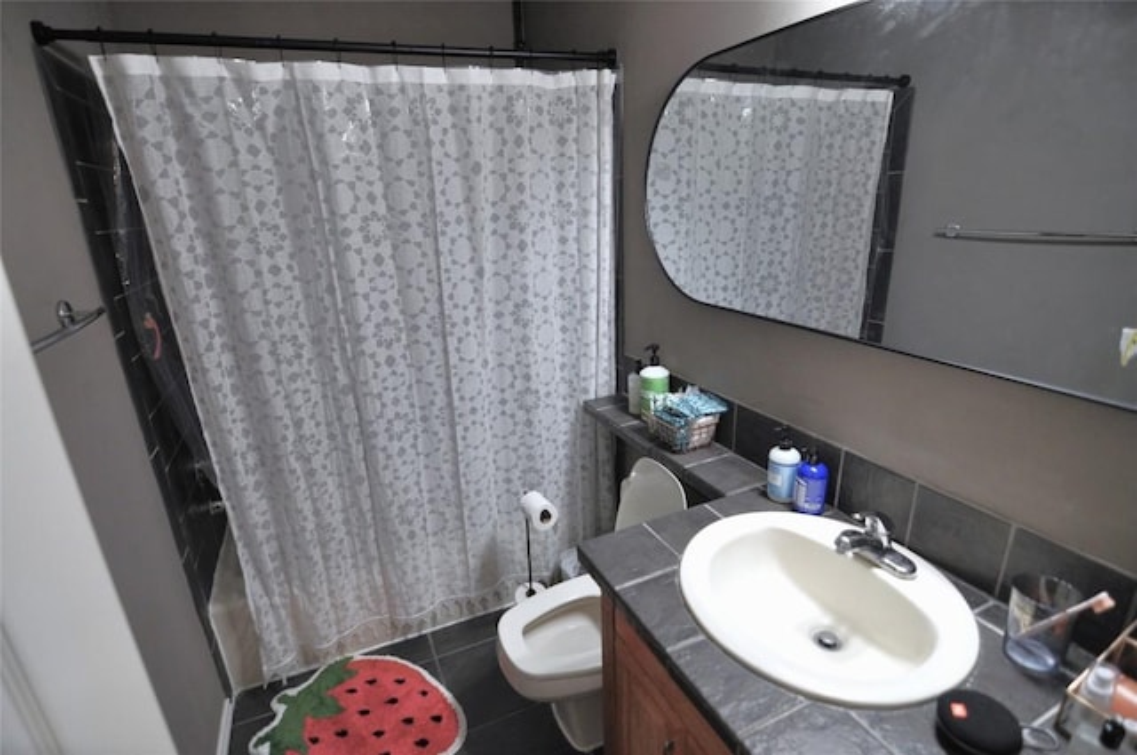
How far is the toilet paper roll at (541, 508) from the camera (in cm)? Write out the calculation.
Endpoints: (524, 492), (552, 527)
Real span ≈ 15.7 cm
Span in the image = sqrt((552 - 524)^2 + (527 - 492)^2) = 45 px
Focal length ≈ 560 px
Distance from the camera = focal length * real span / span in the image = 560 * 15.7 / 45 = 195.4 cm
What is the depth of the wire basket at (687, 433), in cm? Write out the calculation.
Endpoints: (646, 426), (717, 426)
Real span ≈ 20.8 cm
Span in the image = 717 - 646 = 71 px
Distance from the camera = focal length * real span / span in the image = 560 * 20.8 / 71 = 164.1 cm
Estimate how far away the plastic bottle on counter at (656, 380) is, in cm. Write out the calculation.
Endpoints: (647, 346), (649, 412)
Real span ≈ 21.6 cm
Span in the image = sqrt((649 - 647)^2 + (412 - 346)^2) = 66 px
Distance from the camera = focal length * real span / span in the image = 560 * 21.6 / 66 = 183.3 cm
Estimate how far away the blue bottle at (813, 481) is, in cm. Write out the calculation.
Endpoints: (815, 449), (805, 513)
Real span ≈ 14.9 cm
Span in the image = sqrt((815 - 805)^2 + (513 - 449)^2) = 65 px
Distance from the camera = focal length * real span / span in the image = 560 * 14.9 / 65 = 128.4 cm
